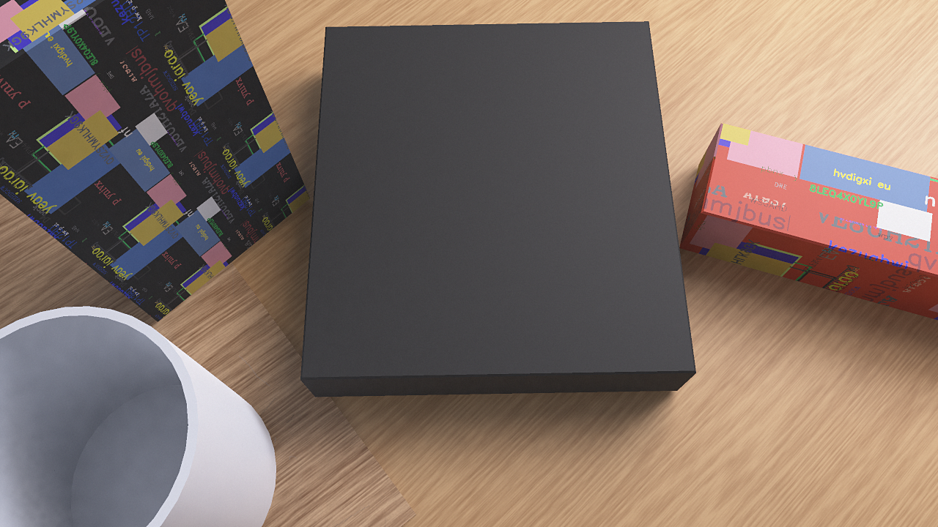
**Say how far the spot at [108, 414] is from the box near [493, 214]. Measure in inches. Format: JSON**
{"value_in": 7.1}

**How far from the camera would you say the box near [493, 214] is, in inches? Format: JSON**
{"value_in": 12.6}

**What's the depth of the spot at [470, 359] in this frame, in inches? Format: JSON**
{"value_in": 11.6}

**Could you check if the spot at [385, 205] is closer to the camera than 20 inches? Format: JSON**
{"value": true}

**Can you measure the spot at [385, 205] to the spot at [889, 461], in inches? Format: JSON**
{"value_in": 9.2}

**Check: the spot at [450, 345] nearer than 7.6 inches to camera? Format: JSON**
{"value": false}

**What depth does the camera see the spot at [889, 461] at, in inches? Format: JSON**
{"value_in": 12.3}

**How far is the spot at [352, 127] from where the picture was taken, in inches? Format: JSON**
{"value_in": 13.3}

